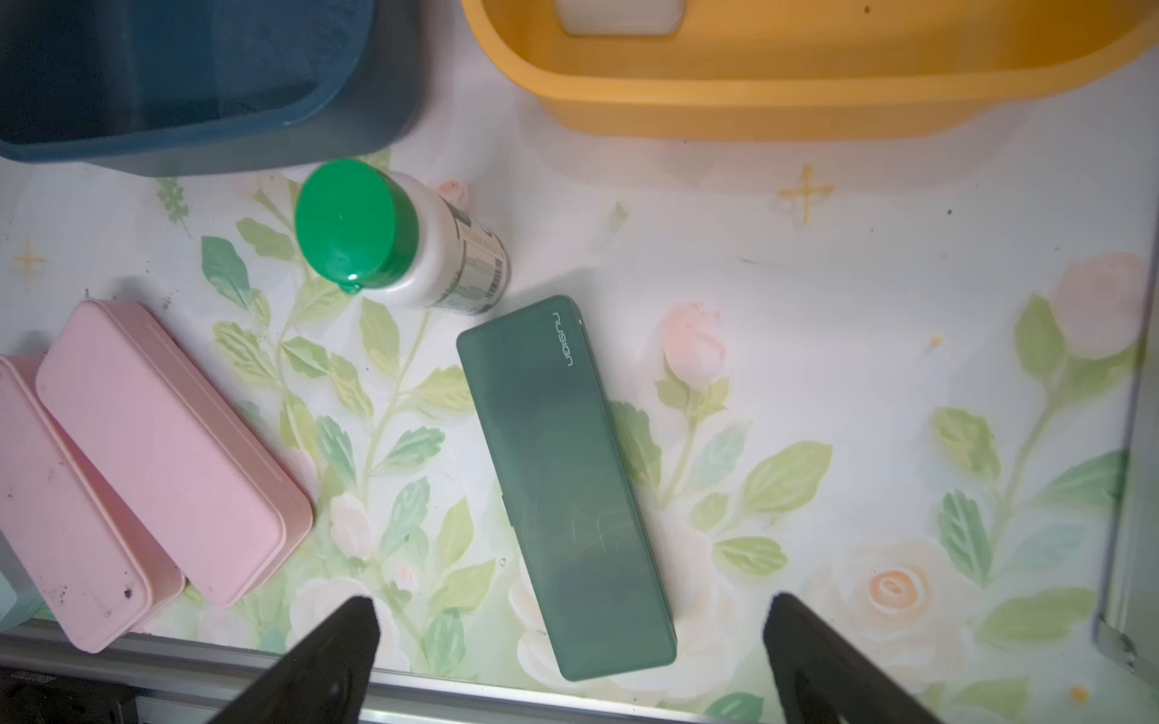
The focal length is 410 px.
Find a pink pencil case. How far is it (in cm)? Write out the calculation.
Location: (139, 408)
Opposite edges: (115, 490), (223, 400)
Size in the image = sqrt((223 - 115)^2 + (490 - 400)^2) = 141 px
Real size ≈ 9.2 cm
Distance from the camera = focal length * real size / size in the image = 410 * 9.2 / 141 = 26.8 cm
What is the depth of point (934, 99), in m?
0.139
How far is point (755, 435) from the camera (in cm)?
22.4
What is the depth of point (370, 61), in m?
0.177
